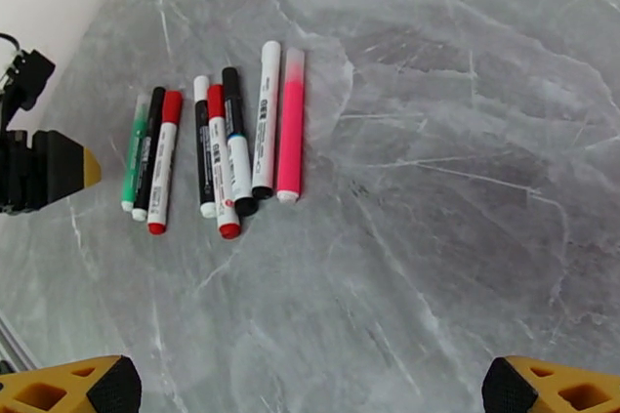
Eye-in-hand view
**If the image is given a quarter turn clockwise, would the pink pen at x=292, y=133 end up below or above the red cap at x=172, y=102?**
below

**Turn this picture upside down. Is the red cap at x=172, y=102 then on the right or left of the pink pen at x=292, y=133?**
right

